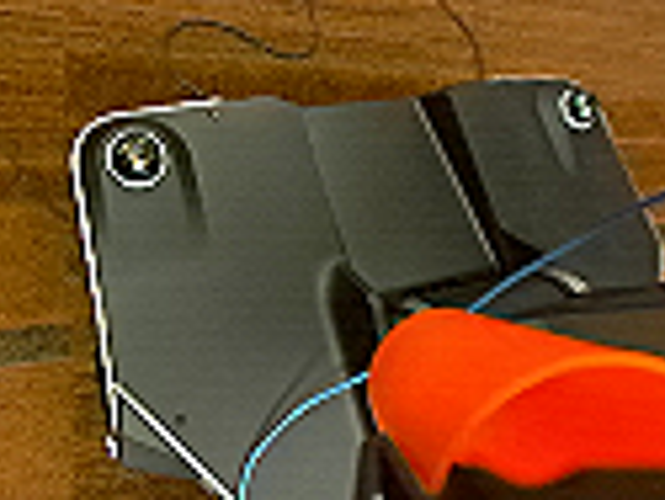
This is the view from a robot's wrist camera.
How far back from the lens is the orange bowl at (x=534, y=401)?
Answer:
0.164 metres
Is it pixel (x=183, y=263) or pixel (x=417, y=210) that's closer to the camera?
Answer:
pixel (x=183, y=263)
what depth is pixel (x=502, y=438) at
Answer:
0.164 metres
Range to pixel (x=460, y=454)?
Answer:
0.114 metres
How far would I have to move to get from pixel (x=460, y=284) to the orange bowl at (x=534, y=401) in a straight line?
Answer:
0.369 metres
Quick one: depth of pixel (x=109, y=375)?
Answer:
0.377 metres
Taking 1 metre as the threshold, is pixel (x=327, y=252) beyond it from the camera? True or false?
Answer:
false
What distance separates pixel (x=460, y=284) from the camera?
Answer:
0.526 metres
